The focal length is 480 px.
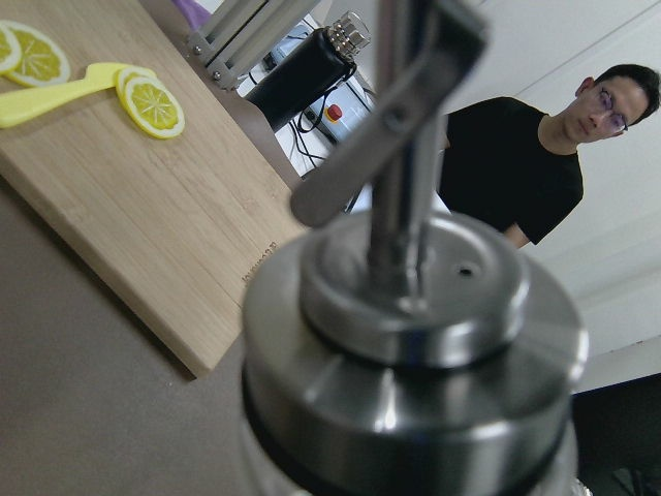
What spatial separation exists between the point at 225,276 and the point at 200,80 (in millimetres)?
247

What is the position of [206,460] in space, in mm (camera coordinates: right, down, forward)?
(-84, 144, 321)

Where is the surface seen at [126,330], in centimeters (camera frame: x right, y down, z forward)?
(-14.1, 5.8, 32.9)

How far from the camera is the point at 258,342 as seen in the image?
5.27 inches

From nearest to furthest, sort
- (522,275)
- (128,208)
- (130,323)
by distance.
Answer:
(522,275)
(130,323)
(128,208)

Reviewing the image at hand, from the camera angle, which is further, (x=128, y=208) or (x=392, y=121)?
(x=128, y=208)

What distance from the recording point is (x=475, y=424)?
0.113 metres

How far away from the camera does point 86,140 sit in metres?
0.370

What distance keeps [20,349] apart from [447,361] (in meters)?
0.266

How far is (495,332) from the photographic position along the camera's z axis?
0.408 ft

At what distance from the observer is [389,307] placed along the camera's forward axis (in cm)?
12.4

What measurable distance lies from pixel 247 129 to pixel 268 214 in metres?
0.131

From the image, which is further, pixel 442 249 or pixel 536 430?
pixel 442 249

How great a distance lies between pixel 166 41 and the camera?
520mm

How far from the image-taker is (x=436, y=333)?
0.119m

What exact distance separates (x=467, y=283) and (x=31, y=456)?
0.256m

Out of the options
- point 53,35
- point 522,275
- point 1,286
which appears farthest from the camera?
point 53,35

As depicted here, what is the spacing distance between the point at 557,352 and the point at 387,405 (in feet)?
0.169

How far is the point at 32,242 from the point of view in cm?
31.3

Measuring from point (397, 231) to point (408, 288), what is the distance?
1.6cm

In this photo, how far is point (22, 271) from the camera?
0.300 metres

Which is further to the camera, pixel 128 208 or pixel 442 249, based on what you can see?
pixel 128 208

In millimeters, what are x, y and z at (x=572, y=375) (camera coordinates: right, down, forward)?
(65, 35, 127)
